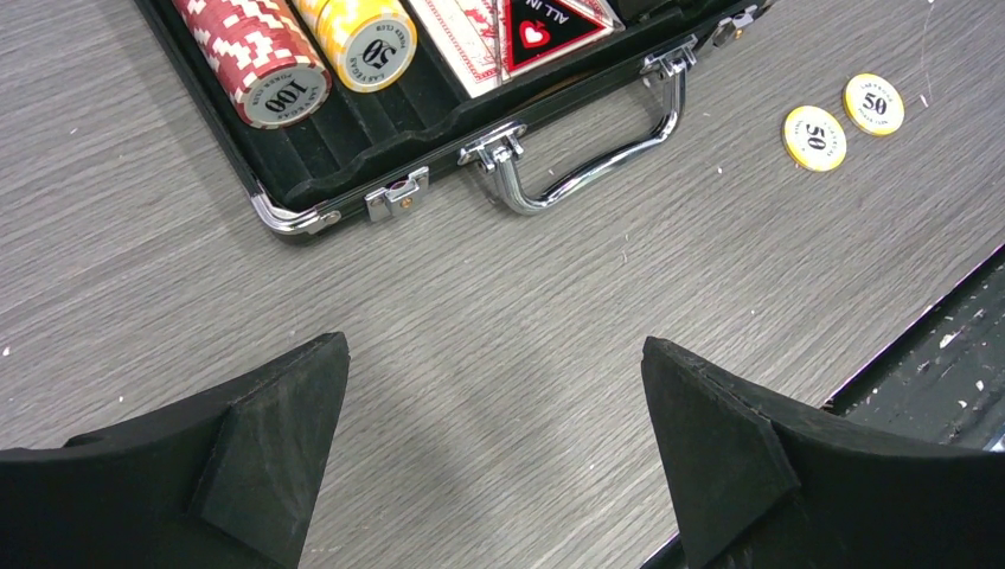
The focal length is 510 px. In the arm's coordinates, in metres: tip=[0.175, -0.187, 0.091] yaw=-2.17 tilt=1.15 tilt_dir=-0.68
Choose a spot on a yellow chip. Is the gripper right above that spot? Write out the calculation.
Yellow chip: at (874, 103)
Going straight down, the gripper lands at: (461, 375)
Gap right in the picture ≈ 0.243 m
Gap up in the picture ≈ 0.164 m
Picture right, in the arm's axes = (cos(yaw), sin(yaw)) = (cos(-2.17), sin(-2.17)) = (-0.564, -0.826)
Picture up, in the arm's axes = (-sin(yaw), cos(yaw)) = (0.826, -0.564)
Move = gap right × picture right + gap up × picture up = 0.243 × (-0.564, -0.826) + 0.164 × (0.826, -0.564) = (-0.002, -0.293) m
Goal = tip + move = (0.175, -0.187) + (-0.002, -0.293) = (0.173, -0.480) m
Distance to move = √((-0.002)² + (-0.293)²) = 0.293 m
Lined up (within 0.02 m)? 0.293 ≥ 0.02, so no
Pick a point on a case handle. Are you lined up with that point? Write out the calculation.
Case handle: at (497, 148)
Going straight down, the gripper lands at: (461, 375)
Gap right in the picture ≈ 0.009 m
Gap up in the picture ≈ 0.092 m
Picture right, in the arm's axes = (cos(yaw), sin(yaw)) = (cos(-2.17), sin(-2.17)) = (-0.564, -0.826)
Picture up, in the arm's axes = (-sin(yaw), cos(yaw)) = (0.826, -0.564)
Move = gap right × picture right + gap up × picture up = 0.009 × (-0.564, -0.826) + 0.092 × (0.826, -0.564) = (0.071, -0.059) m
Goal = tip + move = (0.175, -0.187) + (0.071, -0.059) = (0.246, -0.246) m
Distance to move = √(0.071² + (-0.059)²) = 0.092 m
Lined up (within 0.02 m)? 0.092 ≥ 0.02, so no
